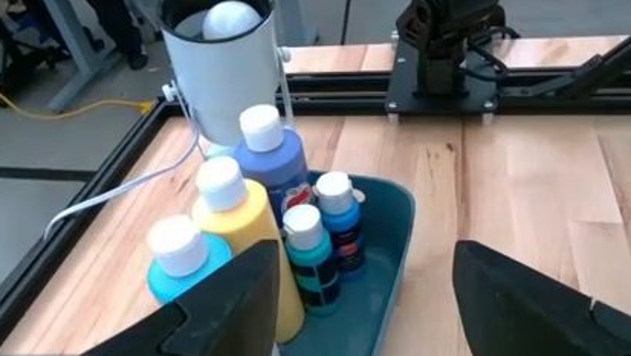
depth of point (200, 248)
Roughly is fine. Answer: Approximately 11 inches.
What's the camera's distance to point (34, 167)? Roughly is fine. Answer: Approximately 88 inches.
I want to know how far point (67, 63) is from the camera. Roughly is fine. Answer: Approximately 118 inches.
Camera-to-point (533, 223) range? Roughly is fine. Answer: Approximately 17 inches.
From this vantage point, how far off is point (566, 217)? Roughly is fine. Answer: Approximately 17 inches.
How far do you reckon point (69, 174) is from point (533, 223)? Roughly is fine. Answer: Approximately 84 inches.
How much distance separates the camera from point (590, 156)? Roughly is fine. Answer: Approximately 19 inches.
